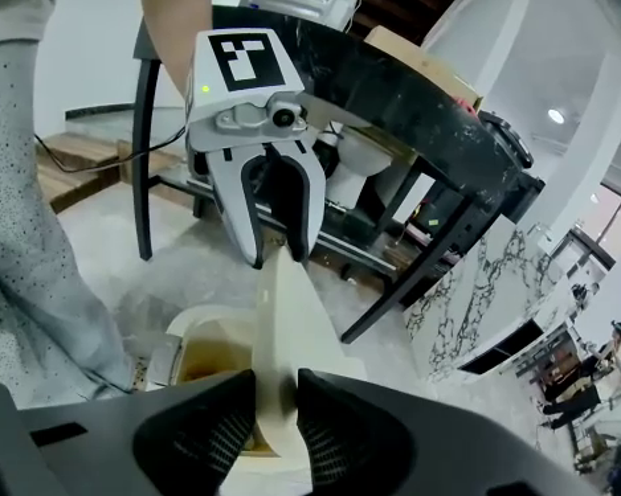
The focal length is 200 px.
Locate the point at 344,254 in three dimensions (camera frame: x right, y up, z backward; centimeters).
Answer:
(11.7, -2.2, -68.8)

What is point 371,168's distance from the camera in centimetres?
113.7

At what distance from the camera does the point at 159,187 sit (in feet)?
3.253

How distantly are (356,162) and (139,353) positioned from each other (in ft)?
4.323

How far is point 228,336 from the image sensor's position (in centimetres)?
32.2

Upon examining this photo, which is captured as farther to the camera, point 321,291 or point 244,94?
point 321,291

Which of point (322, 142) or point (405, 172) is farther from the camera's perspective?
point (322, 142)

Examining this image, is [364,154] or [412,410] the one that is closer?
[412,410]

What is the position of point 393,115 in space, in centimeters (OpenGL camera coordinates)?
(18.2, 28.0, -38.9)

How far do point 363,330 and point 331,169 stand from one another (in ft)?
4.237

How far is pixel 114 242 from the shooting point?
65.0 cm

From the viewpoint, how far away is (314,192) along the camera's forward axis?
19.1cm

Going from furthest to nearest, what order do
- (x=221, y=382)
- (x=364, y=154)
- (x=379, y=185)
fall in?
(x=379, y=185), (x=364, y=154), (x=221, y=382)

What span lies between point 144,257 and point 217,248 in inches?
13.81

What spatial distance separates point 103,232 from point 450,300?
1.779 m

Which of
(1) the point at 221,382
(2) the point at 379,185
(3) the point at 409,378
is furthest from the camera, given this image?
(2) the point at 379,185

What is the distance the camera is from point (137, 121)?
1.317ft

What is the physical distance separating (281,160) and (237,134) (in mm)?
45

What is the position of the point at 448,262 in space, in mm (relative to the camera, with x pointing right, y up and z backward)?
(1056, -88, -1431)

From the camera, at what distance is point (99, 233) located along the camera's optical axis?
0.637 metres

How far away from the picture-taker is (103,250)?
1.955 feet

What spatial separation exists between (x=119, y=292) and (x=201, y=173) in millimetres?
708

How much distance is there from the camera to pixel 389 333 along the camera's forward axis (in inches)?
41.02
